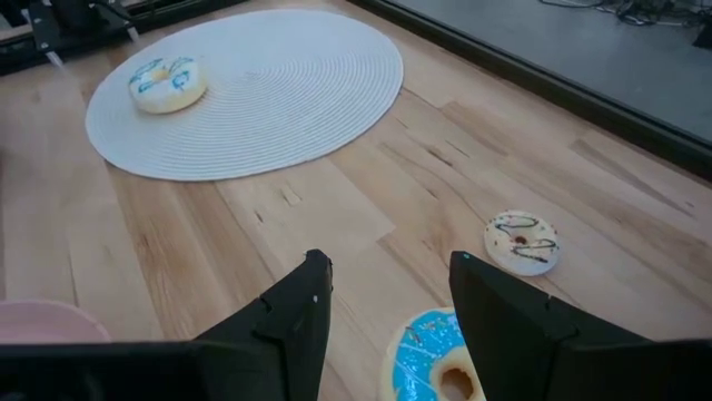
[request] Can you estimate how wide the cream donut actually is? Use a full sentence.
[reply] Edge to edge, the cream donut spans 75 mm.
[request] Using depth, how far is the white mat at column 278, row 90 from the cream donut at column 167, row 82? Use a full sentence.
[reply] The distance of the white mat from the cream donut is about 116 mm.
